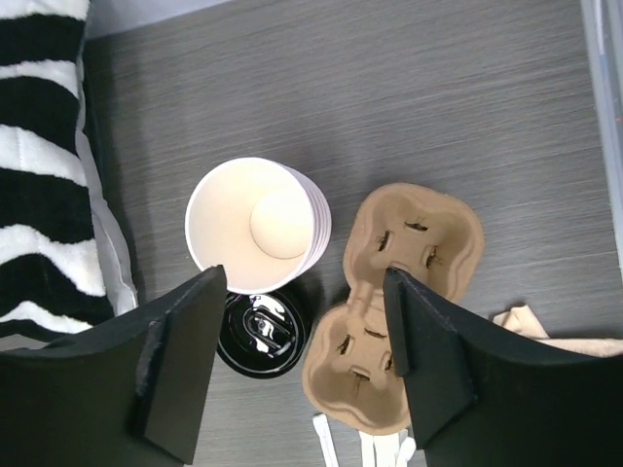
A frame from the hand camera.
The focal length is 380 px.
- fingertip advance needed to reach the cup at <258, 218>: 14.5cm.
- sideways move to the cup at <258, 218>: Left by 4.6cm.
